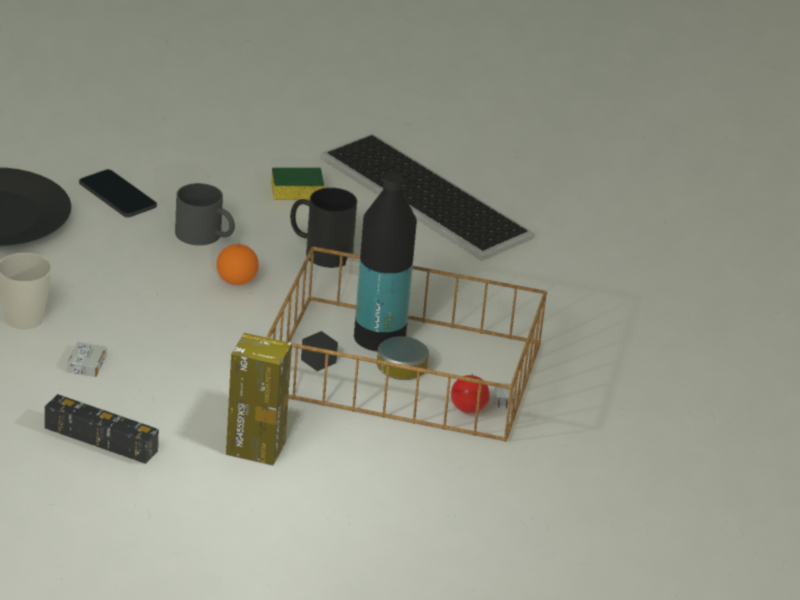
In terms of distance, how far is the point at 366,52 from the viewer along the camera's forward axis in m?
5.553

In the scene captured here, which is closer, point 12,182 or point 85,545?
point 85,545

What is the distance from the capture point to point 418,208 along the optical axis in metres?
5.039

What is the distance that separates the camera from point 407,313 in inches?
183.68

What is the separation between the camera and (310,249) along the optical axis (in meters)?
4.723

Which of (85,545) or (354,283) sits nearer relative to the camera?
(85,545)

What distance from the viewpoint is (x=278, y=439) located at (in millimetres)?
4378

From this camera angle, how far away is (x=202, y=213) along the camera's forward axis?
487.1 cm

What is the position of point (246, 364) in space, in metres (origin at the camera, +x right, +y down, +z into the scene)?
(-0.235, 0.099, 4.294)

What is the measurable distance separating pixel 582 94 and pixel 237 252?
997 millimetres

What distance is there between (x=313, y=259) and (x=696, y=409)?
693mm

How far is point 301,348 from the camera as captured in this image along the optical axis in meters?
4.478

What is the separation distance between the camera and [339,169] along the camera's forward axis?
202.89 inches

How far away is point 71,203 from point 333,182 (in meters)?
0.483

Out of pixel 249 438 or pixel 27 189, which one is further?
pixel 27 189

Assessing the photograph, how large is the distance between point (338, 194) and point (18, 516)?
95.7 cm

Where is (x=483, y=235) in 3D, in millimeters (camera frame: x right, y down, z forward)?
(148, -114, 4974)
